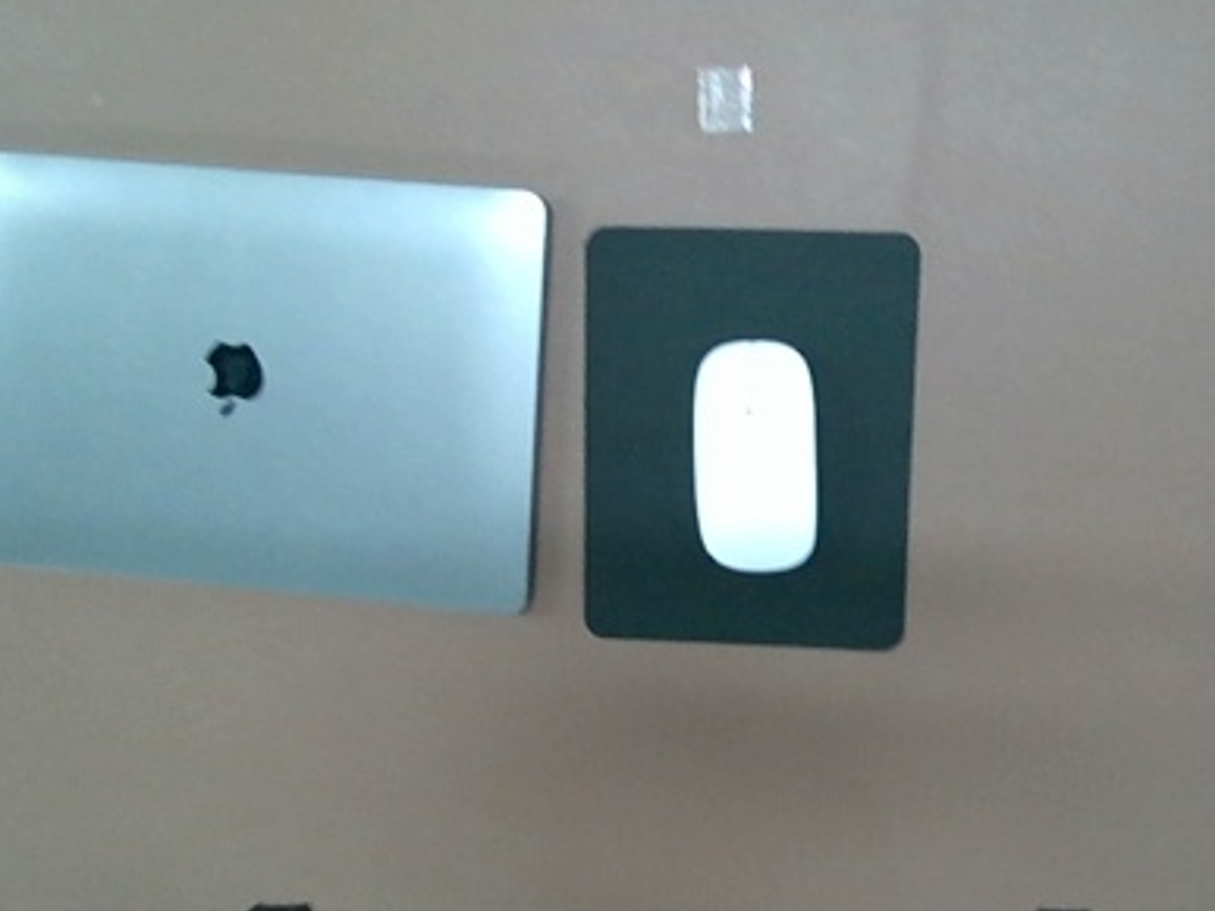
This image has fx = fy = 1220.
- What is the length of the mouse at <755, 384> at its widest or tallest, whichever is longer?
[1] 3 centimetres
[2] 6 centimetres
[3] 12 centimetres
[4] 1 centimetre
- [3] 12 centimetres
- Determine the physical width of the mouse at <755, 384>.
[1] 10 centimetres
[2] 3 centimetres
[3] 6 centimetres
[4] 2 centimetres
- [3] 6 centimetres
